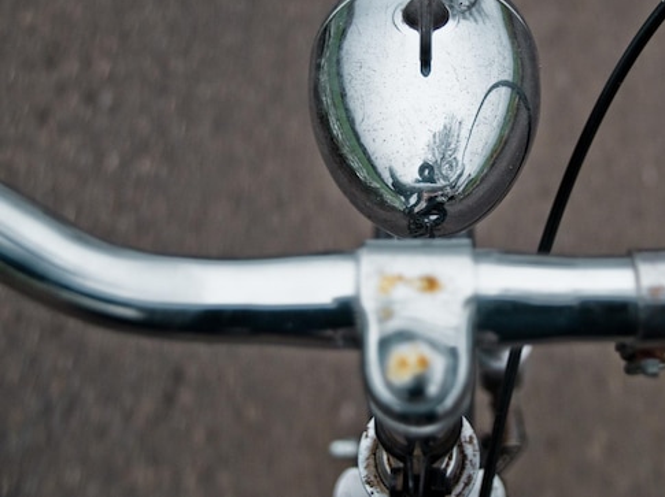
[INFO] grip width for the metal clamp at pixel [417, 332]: 33 millimeters.
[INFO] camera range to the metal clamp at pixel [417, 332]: 394 millimeters.
